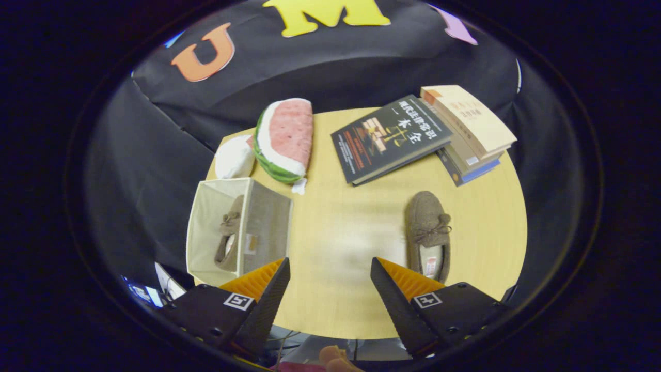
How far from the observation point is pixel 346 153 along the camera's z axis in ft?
1.299

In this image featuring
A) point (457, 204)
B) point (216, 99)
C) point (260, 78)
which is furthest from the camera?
point (216, 99)

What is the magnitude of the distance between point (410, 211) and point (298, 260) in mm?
283

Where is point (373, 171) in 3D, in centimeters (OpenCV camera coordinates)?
(8.1, -4.3, 34.9)

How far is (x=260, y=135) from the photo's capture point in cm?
36.6

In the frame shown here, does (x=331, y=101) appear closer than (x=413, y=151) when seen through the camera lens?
No

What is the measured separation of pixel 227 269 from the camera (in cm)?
29.9

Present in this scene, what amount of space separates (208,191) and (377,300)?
50.9 centimetres

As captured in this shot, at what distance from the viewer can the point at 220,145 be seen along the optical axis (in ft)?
2.055

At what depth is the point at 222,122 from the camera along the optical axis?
0.633 m

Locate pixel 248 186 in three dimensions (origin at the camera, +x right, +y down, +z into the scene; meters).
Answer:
(-0.156, -0.004, 0.272)

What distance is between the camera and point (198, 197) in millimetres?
305

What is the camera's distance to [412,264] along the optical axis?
263 mm

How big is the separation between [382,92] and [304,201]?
0.537m

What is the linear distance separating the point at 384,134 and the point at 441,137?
0.439 ft

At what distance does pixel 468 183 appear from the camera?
339 mm

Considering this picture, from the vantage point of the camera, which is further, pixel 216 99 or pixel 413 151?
pixel 216 99
